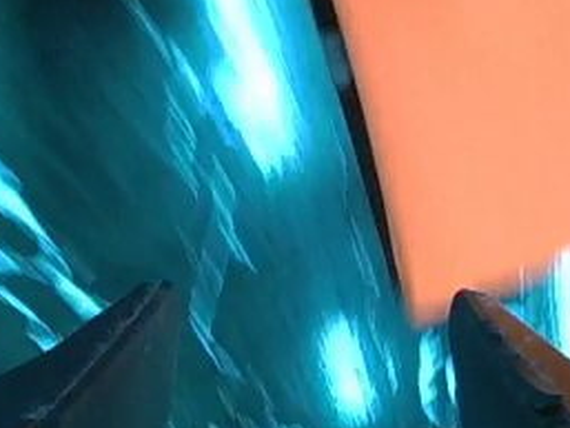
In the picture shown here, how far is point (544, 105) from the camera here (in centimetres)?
24.5

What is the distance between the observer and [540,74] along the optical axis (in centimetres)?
23.9

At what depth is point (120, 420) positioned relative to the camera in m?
0.112

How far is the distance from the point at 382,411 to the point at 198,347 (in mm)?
77

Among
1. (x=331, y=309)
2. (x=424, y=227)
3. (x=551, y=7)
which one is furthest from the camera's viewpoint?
(x=331, y=309)

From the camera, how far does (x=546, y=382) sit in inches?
3.94

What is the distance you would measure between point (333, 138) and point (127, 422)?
0.149m

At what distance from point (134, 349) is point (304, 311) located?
0.164m

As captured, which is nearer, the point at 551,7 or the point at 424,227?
the point at 551,7

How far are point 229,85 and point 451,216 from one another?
0.249 ft

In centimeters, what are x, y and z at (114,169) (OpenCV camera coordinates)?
(-4.6, -1.2, 23.7)

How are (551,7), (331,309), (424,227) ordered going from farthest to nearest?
(331,309) → (424,227) → (551,7)

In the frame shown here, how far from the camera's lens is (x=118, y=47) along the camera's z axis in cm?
22.2

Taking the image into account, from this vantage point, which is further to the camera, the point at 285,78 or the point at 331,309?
the point at 331,309

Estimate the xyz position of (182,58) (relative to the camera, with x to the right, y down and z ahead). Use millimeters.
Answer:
(-27, -41, 228)

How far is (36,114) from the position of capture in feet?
0.736

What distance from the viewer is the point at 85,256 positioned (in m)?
0.247

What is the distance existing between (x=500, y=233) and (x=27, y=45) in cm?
14.7

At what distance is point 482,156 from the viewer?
9.73 inches

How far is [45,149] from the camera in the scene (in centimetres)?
22.9

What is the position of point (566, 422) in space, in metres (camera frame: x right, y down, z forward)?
(0.029, 0.021, 0.088)

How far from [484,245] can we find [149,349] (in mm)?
160
